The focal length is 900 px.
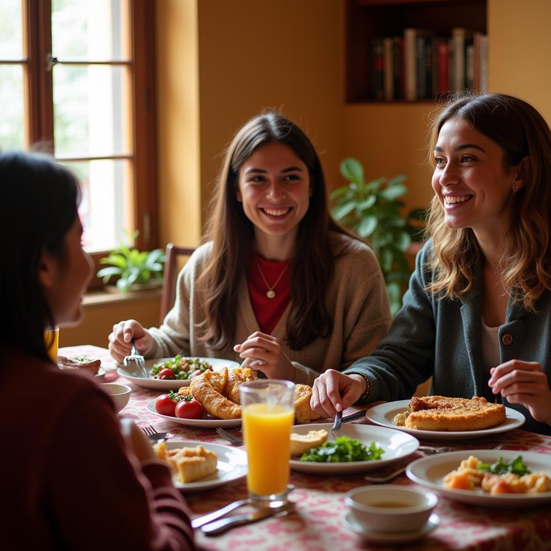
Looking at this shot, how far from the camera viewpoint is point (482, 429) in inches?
66.3

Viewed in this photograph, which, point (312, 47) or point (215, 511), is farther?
point (312, 47)

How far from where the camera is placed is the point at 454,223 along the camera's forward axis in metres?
2.07

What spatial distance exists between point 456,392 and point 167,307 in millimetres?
1217

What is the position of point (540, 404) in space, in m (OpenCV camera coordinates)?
(0.49, 0.24, 1.66)

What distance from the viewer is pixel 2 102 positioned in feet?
12.0

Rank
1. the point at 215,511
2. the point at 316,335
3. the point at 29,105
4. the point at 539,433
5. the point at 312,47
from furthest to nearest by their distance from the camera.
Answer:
the point at 312,47 → the point at 29,105 → the point at 316,335 → the point at 539,433 → the point at 215,511

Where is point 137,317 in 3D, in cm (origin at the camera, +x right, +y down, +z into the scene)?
(-60, 18, 394)

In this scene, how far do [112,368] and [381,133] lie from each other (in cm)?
255

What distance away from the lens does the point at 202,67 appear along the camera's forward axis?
395 centimetres

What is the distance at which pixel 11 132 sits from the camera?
3714mm

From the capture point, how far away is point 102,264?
4.04m

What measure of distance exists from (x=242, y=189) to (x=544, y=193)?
870 millimetres

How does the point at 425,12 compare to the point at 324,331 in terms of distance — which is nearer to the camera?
the point at 324,331

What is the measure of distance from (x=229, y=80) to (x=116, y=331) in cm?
203

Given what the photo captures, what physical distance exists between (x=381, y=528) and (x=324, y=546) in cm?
8

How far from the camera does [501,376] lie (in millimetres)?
1633

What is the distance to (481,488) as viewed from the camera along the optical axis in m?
1.38

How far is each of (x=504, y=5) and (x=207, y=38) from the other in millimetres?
1287

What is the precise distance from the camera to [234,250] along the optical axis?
2.58m

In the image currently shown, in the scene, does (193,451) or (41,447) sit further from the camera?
(193,451)

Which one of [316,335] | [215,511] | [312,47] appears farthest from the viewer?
[312,47]

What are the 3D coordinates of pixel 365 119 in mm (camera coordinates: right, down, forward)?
(456, -791, 4518)
